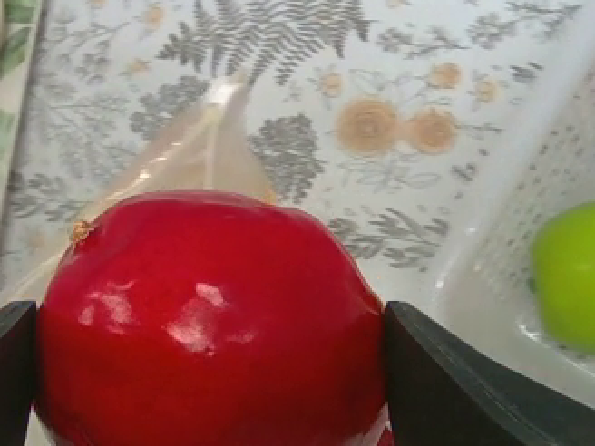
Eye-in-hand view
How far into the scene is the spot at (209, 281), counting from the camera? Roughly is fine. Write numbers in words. Twelve centimetres
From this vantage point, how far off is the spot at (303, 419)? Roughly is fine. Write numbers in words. Twelve centimetres
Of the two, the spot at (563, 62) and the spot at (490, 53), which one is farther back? The spot at (490, 53)
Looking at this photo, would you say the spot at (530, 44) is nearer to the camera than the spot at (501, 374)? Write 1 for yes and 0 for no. 0
